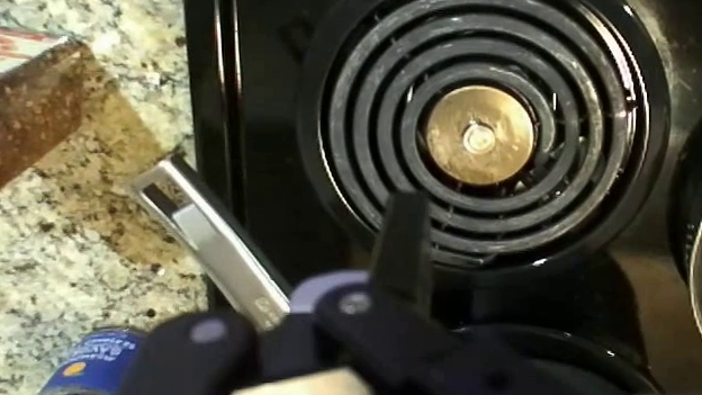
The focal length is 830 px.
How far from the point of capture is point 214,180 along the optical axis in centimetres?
44.2

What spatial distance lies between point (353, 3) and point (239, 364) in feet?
1.00

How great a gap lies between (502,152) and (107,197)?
25.3 cm

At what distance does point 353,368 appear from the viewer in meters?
0.11

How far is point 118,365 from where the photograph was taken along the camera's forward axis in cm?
53.7

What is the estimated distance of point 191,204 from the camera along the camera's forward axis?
0.33 m

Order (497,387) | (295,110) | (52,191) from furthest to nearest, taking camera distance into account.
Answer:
1. (52,191)
2. (295,110)
3. (497,387)

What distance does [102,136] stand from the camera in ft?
1.68

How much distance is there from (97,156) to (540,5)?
0.934 feet

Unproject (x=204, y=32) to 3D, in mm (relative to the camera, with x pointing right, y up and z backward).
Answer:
(-68, 79, -407)

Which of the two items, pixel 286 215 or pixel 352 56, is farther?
pixel 286 215

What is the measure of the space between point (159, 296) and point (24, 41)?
17.8 centimetres

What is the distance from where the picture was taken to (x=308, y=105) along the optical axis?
0.41 m

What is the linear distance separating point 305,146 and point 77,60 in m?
0.15

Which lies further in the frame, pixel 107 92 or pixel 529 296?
pixel 107 92

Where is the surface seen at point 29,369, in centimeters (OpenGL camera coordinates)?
(-20.5, -11.1, -59.8)

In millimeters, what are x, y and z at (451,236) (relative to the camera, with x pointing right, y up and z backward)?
(52, -21, -429)

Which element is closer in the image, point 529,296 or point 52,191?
point 529,296

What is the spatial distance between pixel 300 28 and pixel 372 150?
0.07 metres

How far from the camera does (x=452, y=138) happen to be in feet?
1.32

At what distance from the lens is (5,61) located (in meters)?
0.44

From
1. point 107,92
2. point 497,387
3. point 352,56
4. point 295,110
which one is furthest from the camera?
point 107,92

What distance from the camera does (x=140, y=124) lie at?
50.5cm
